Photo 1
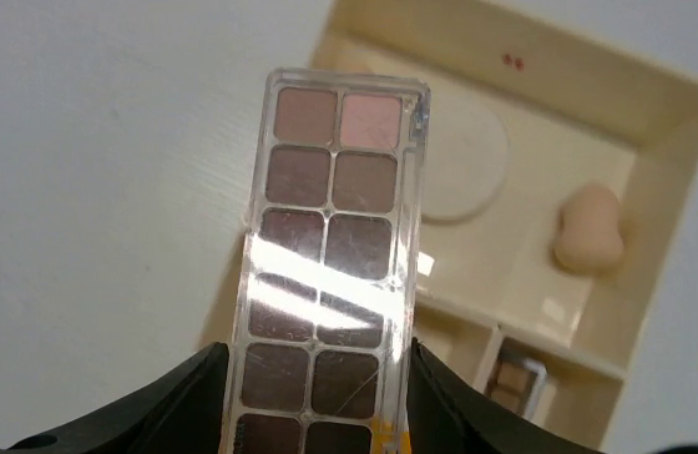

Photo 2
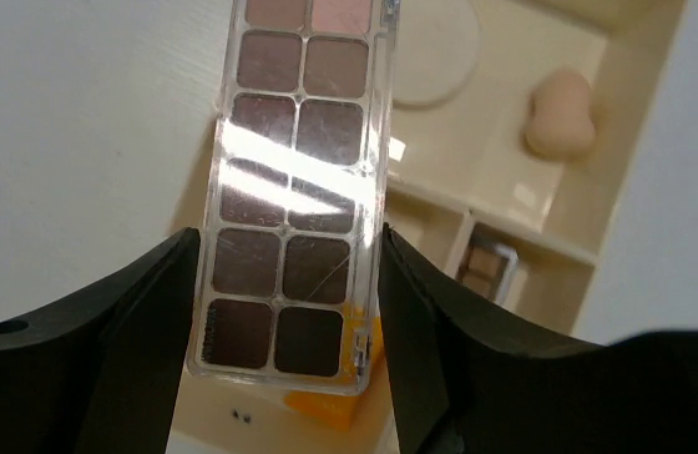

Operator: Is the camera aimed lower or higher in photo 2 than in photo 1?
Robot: lower
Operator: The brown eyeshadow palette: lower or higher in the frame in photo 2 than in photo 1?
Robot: higher
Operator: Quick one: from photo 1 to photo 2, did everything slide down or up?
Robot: up
